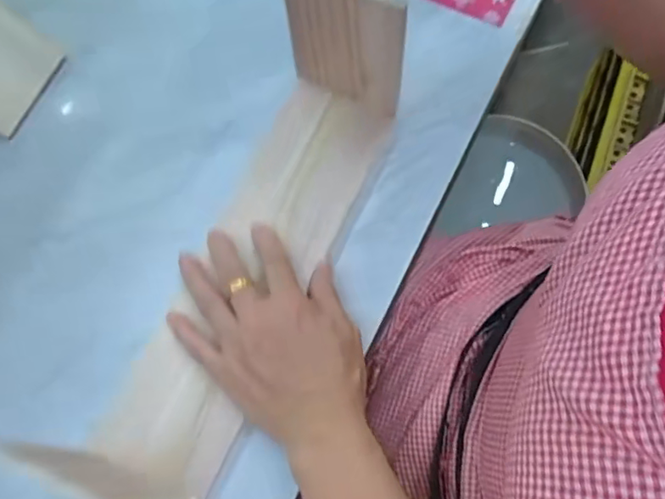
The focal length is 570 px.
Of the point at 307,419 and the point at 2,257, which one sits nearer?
the point at 307,419

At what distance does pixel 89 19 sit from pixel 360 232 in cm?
29.5

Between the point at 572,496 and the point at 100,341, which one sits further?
the point at 100,341

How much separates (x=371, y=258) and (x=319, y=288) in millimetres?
57

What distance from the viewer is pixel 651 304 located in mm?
175

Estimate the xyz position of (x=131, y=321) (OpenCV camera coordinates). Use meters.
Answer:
(-0.146, 0.055, 0.431)

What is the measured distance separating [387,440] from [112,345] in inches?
8.44

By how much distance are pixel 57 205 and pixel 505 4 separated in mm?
418

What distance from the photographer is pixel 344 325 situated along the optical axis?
37.7 centimetres

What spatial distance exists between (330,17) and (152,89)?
0.172m

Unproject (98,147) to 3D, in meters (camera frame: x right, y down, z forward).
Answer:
(-0.182, -0.078, 0.484)

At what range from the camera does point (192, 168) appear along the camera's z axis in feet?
1.567

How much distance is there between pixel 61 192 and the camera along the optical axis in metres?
0.469

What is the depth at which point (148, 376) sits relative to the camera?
409 mm

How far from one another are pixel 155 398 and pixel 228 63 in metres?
0.284

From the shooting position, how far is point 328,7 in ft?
1.350

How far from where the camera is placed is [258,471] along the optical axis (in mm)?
378

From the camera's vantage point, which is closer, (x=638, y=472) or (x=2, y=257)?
(x=638, y=472)

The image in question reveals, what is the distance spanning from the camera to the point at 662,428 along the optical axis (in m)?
0.154

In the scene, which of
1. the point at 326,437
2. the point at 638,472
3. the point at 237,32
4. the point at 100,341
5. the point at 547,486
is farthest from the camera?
the point at 237,32

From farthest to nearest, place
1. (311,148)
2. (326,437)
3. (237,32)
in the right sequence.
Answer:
(237,32) > (311,148) > (326,437)

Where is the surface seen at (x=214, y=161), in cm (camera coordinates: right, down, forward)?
(-9.2, -6.7, 47.9)

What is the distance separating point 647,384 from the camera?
0.163 meters
